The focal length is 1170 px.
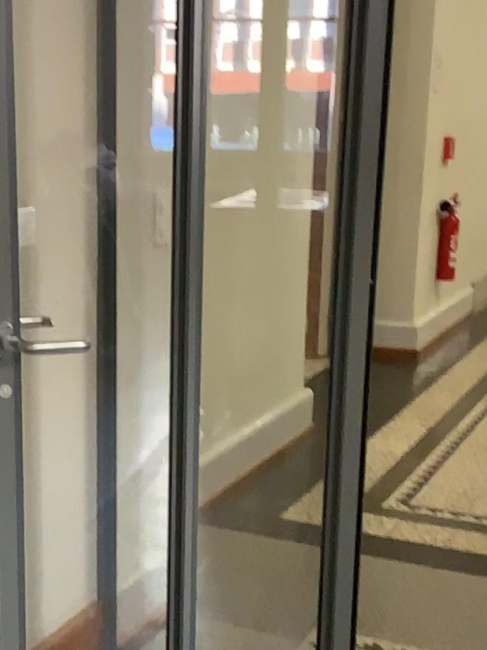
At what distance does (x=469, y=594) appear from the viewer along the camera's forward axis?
3613 millimetres

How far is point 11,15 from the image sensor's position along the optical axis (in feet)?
6.75

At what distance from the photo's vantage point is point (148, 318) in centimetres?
278

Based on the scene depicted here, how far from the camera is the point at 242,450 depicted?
4.54 metres

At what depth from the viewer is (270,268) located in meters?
4.63

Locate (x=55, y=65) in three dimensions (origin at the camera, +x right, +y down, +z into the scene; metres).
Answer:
(-0.43, -0.59, 2.70)

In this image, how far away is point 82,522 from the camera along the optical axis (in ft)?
9.47

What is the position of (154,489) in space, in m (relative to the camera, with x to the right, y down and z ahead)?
(-0.22, 0.40, 2.84)

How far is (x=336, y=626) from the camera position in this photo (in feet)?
8.45

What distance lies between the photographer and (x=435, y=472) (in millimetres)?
4584

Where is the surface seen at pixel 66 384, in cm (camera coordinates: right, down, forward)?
(-43, 14, 284)

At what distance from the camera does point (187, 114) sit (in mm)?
2208
